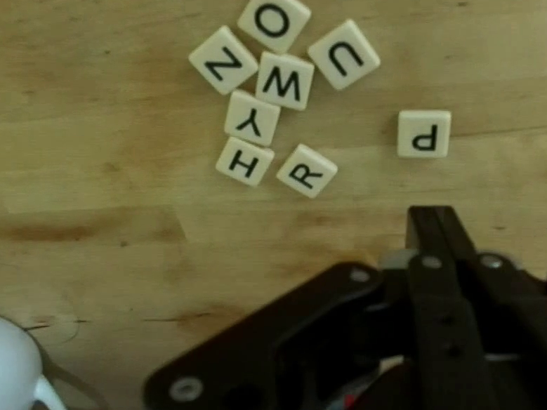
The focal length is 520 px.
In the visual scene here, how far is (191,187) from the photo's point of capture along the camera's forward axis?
0.23 m

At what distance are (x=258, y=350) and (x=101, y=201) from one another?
6.60 inches

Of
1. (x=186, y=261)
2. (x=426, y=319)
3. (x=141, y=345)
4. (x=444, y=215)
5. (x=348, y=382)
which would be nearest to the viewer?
(x=426, y=319)

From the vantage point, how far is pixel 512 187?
0.20m

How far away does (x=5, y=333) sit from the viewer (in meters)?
0.31

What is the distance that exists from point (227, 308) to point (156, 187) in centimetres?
8.0

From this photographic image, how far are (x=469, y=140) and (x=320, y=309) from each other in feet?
0.37

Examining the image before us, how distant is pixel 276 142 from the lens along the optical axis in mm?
205

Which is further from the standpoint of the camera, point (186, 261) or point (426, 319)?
point (186, 261)

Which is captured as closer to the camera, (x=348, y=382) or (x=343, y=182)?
(x=348, y=382)

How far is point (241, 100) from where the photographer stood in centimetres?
19.2

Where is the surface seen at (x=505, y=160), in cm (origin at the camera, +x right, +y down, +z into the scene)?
(8.9, -1.7, 19.0)

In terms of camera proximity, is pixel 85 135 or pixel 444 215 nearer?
pixel 444 215

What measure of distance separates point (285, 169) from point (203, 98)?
4.2cm

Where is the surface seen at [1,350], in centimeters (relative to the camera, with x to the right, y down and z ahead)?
(-14.5, 7.8, 30.1)

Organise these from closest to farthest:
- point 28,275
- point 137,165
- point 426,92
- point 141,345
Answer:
1. point 426,92
2. point 137,165
3. point 28,275
4. point 141,345

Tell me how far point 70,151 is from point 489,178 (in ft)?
0.57

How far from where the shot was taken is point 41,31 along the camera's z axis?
19.6cm

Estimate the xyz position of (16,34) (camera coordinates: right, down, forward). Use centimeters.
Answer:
(-9.3, -6.2, 19.9)

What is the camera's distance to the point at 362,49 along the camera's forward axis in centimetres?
17.1

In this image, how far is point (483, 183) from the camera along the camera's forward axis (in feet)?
0.65

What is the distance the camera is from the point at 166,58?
7.57 inches
